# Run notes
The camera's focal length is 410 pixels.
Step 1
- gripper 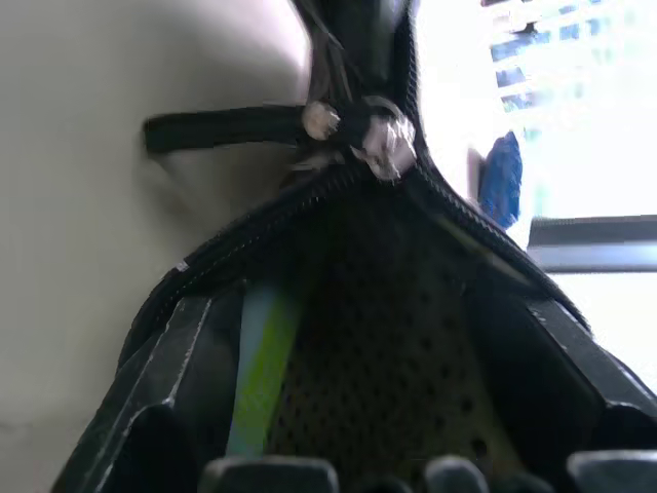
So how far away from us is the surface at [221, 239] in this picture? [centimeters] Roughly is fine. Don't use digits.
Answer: eight centimetres
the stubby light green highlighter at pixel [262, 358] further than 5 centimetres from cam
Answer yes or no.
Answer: yes
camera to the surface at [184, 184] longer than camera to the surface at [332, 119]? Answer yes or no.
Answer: yes
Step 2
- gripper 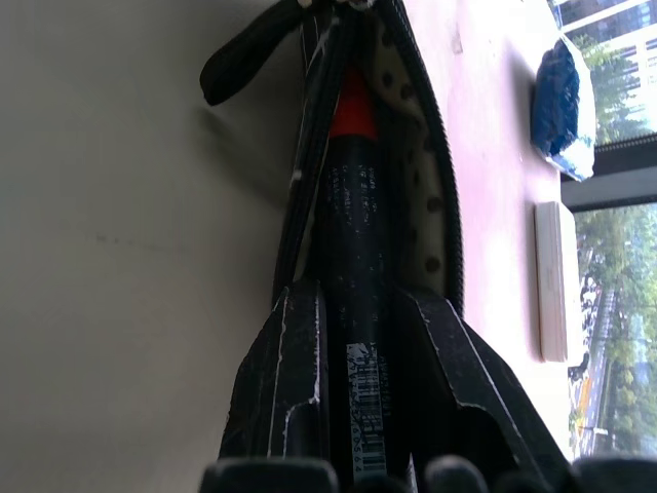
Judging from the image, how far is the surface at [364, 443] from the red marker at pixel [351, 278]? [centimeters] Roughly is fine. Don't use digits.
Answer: three centimetres
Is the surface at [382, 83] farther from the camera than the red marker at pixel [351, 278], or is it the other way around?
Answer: the surface at [382, 83]
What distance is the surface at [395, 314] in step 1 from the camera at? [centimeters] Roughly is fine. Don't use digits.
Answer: ten centimetres
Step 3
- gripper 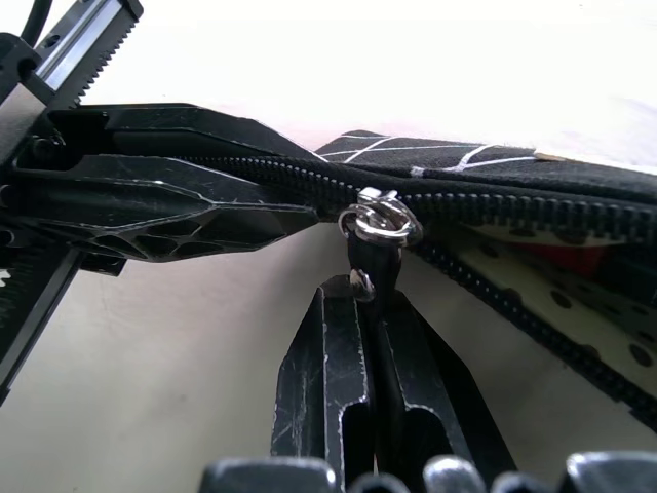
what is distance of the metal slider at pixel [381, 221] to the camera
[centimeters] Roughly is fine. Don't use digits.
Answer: seven centimetres
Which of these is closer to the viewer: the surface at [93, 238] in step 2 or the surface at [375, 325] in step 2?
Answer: the surface at [375, 325] in step 2
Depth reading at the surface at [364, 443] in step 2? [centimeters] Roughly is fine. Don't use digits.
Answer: seven centimetres
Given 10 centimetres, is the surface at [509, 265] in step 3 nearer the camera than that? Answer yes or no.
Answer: yes
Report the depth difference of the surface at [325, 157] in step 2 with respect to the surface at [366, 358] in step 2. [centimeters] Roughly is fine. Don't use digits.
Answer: three centimetres
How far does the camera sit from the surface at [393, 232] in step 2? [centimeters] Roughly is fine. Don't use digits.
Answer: eleven centimetres
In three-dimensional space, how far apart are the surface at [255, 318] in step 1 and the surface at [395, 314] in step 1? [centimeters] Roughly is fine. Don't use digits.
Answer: three centimetres
